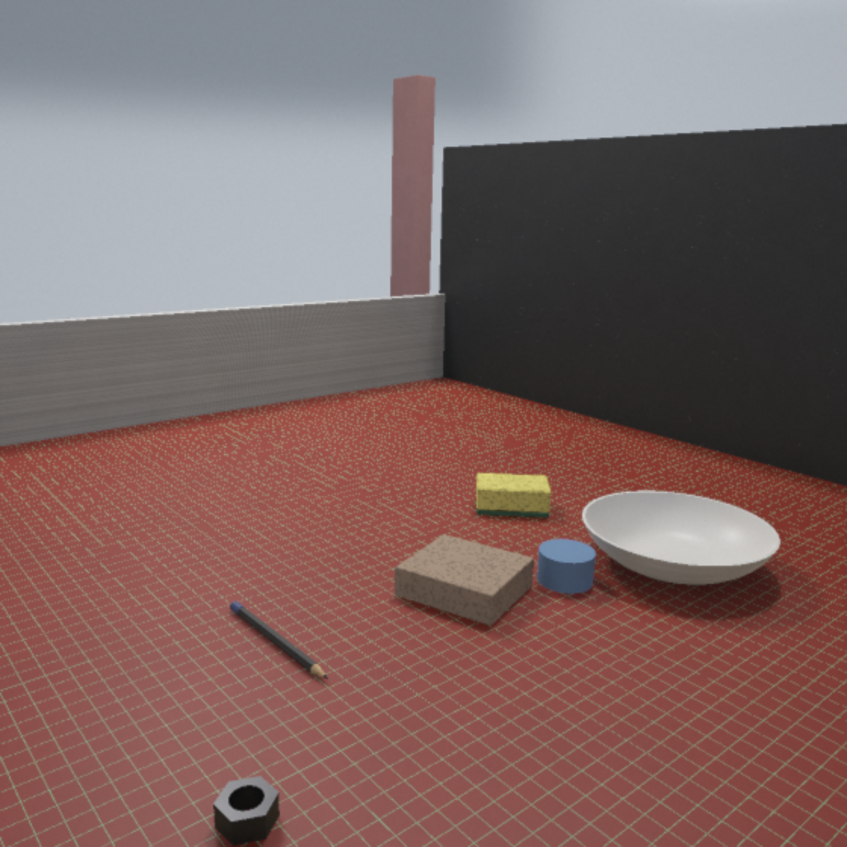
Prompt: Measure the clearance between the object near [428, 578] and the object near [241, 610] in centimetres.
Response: 12.2 centimetres

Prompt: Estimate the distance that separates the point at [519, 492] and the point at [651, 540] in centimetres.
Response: 15.5 centimetres

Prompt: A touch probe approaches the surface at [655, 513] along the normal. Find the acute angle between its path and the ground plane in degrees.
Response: 44 degrees

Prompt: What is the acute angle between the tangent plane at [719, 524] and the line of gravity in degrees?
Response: 43 degrees

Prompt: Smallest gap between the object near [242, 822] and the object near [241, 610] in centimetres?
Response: 12.2 centimetres

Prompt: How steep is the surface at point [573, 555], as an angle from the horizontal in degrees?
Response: 1 degree

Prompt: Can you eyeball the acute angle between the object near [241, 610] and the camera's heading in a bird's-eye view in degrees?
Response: 42 degrees

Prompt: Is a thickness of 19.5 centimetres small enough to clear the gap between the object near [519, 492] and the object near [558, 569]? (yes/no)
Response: no

